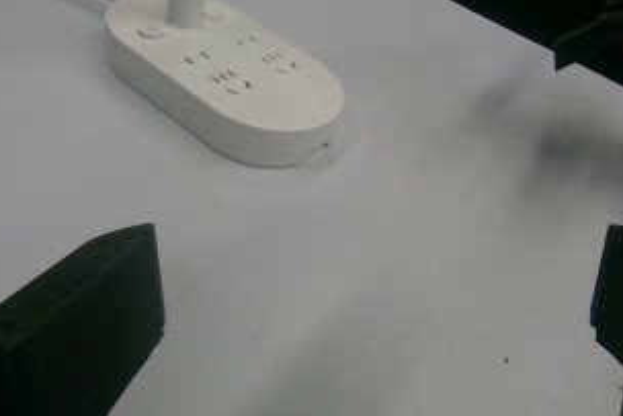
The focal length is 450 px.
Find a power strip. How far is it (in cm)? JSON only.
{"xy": [244, 91], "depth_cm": 26.9}
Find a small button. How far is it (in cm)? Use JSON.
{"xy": [150, 31], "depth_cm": 28.3}
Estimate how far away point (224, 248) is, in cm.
22.8
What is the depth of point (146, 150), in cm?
25.8
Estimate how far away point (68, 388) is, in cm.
6.1
